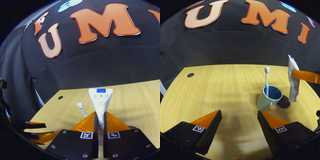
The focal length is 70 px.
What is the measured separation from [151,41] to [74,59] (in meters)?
0.517

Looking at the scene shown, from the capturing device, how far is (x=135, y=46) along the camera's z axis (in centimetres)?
27.0

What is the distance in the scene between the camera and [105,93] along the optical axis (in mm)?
130

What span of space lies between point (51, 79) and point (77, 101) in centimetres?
39.8

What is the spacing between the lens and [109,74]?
1.481 feet

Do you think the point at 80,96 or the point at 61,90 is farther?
the point at 61,90

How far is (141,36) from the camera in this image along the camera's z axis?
0.212 m

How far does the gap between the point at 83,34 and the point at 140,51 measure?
1.155 feet

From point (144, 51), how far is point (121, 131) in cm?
44.2

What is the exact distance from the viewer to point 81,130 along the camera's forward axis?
0.078 m

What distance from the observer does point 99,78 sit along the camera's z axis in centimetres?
50.2

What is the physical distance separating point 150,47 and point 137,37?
0.102 meters

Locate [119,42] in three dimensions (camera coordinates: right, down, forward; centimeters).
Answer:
(19.7, -23.8, 30.3)

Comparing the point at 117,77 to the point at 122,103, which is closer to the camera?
the point at 122,103

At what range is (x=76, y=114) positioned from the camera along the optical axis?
36.4cm

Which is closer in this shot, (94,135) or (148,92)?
(94,135)

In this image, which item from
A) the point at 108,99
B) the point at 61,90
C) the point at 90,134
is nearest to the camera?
the point at 90,134

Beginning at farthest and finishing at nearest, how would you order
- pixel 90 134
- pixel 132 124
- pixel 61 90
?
pixel 61 90, pixel 132 124, pixel 90 134

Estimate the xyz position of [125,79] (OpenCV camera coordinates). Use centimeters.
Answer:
(30.3, -0.2, 41.8)

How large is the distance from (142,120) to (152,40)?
466mm

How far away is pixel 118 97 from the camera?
1.158 feet

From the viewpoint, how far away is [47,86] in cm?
74.9

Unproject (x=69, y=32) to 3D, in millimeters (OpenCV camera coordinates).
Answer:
(-99, -351, 390)
